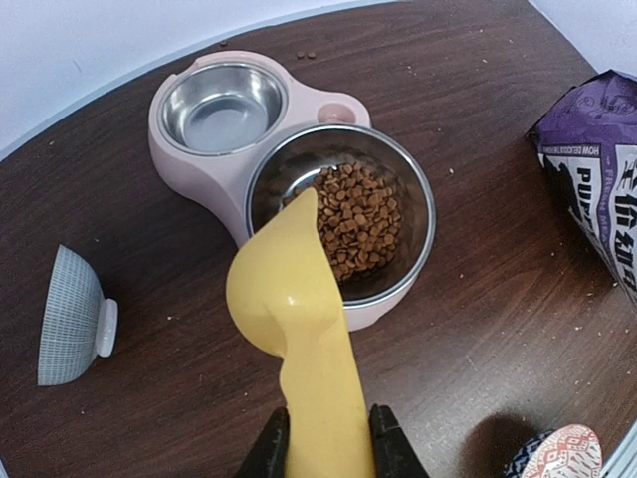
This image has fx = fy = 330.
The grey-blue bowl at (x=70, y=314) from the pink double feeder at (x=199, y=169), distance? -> Approximately 14.6 centimetres
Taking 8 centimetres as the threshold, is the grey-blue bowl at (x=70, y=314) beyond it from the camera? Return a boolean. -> True
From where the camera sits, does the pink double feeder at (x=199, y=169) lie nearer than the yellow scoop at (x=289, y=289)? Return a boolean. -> False
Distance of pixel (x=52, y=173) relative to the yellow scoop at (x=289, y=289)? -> Approximately 35.5 centimetres
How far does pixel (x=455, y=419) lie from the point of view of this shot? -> Approximately 26.1 centimetres
